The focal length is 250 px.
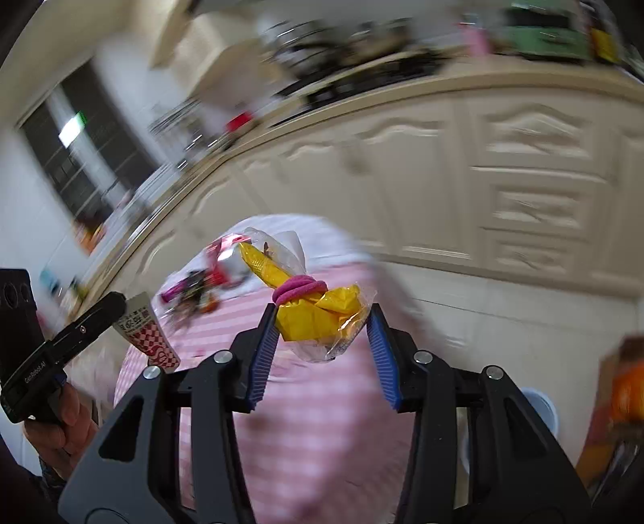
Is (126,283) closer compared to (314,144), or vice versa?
(314,144)

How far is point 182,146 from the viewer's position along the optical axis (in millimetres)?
1552

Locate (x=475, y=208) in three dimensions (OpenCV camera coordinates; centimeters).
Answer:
(47.4, -12.6, 66.7)

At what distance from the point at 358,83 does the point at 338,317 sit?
85.5 cm

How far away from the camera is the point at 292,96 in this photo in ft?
2.941

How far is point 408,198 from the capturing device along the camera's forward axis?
32.12 inches

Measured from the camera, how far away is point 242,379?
0.072m

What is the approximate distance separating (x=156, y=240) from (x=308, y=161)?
2.818 ft

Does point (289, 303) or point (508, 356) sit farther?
point (508, 356)

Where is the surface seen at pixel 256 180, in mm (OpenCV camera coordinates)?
(-366, -375, 1296)

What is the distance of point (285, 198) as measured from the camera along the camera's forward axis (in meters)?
1.272

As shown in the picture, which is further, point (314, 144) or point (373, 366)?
point (314, 144)

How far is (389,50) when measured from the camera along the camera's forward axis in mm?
605

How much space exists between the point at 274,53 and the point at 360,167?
0.658 metres

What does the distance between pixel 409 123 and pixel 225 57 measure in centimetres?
127.7

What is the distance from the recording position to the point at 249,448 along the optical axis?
16.7 cm

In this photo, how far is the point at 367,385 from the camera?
17.5 centimetres
